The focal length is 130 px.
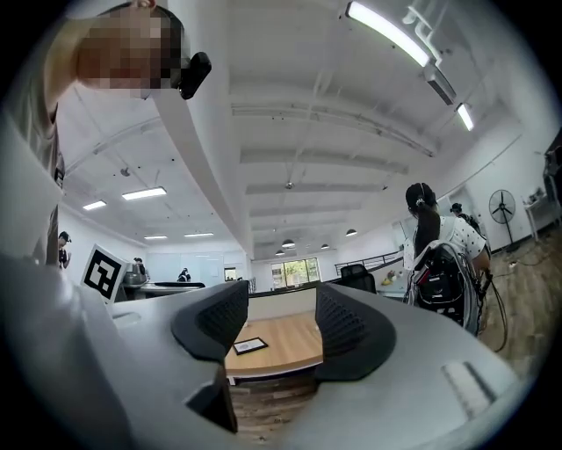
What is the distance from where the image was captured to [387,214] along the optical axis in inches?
189.67

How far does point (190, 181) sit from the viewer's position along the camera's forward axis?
3120 mm

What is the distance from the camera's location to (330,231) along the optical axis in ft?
25.070

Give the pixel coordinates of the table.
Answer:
(281, 347)

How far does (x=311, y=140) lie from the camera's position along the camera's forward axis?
2600 millimetres

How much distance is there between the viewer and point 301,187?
439.7cm

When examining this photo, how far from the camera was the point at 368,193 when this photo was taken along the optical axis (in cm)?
523.9

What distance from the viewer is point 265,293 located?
52.33 inches

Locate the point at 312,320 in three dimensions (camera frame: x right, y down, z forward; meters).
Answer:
(0.289, 0.895, 1.004)

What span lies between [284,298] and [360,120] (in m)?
3.026

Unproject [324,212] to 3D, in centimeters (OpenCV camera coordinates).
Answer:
(209.9, -37.8, 605.5)

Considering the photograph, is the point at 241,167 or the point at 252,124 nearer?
the point at 252,124

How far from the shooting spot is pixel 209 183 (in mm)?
1304

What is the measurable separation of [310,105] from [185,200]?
4424 mm

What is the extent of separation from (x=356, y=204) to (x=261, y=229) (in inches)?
205.87

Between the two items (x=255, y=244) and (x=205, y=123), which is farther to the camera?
(x=255, y=244)

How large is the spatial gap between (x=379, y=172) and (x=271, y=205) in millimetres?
4241

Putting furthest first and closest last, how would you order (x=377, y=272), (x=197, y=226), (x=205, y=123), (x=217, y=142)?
(x=197, y=226) → (x=377, y=272) → (x=217, y=142) → (x=205, y=123)
